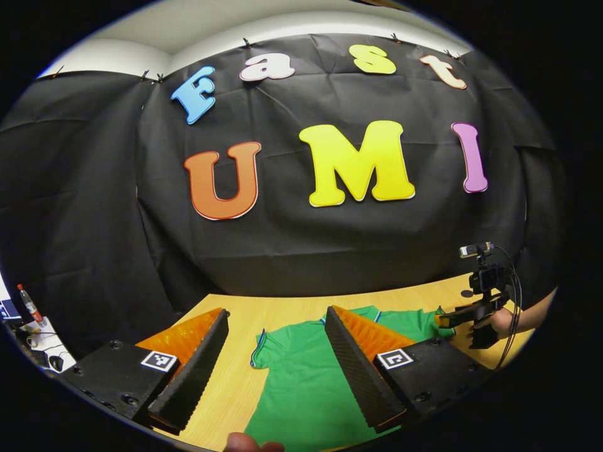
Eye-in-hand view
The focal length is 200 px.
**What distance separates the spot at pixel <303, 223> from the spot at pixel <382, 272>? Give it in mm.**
Roughly 324 millimetres in a straight line.

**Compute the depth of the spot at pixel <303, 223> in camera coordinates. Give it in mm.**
Approximately 623 millimetres.

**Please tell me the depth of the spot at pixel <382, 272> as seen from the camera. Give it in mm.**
621 millimetres from the camera.

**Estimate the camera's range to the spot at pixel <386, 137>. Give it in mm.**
The camera is 552 millimetres from the spot at pixel <386, 137>.

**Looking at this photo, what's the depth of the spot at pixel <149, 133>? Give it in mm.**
I'd estimate 583 millimetres.

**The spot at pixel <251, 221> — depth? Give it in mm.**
Close to 645 millimetres.

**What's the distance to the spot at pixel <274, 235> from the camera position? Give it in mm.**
About 643 millimetres from the camera.

